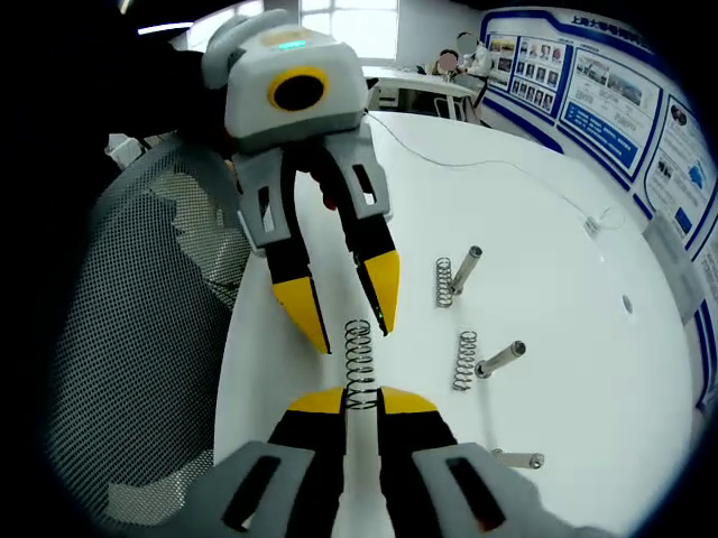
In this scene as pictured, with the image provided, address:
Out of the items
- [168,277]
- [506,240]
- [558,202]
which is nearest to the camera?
[168,277]

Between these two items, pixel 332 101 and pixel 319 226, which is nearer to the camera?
pixel 332 101

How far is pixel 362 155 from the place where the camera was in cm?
12.8

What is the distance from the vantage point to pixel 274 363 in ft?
0.589

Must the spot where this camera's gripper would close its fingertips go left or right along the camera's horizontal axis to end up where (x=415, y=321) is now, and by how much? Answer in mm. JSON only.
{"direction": "right", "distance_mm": 43}

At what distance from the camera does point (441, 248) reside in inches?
10.22

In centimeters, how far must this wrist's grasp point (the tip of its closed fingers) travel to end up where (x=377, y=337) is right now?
7.2

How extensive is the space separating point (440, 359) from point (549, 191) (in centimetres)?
47.9

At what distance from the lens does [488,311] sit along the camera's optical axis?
0.213 m

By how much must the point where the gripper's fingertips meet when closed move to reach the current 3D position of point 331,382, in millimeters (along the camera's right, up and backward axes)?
(-29, -22, -47)

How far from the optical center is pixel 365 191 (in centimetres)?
13.5

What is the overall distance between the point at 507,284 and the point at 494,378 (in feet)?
0.366

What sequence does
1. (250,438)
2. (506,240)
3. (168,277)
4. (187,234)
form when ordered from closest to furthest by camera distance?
(250,438)
(168,277)
(187,234)
(506,240)

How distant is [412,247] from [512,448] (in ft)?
0.765

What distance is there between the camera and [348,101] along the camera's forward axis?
97 millimetres

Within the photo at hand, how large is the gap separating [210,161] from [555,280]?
1.484ft

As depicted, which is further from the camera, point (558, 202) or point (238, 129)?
point (558, 202)

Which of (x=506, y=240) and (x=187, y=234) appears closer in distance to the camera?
(x=187, y=234)

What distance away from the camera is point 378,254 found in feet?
0.430

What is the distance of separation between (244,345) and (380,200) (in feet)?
0.549

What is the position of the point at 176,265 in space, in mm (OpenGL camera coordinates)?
(-197, 12, -193)

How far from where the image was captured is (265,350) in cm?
18.6

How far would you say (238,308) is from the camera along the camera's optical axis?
208mm

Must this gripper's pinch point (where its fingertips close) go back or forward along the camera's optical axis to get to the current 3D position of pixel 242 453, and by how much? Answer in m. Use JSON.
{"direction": "back", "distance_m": 0.080}

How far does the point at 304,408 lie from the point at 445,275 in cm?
19.9

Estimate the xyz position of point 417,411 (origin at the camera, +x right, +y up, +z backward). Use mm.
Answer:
(21, -52, -79)

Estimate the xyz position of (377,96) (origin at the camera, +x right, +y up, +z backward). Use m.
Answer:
(0.146, 1.868, -1.935)
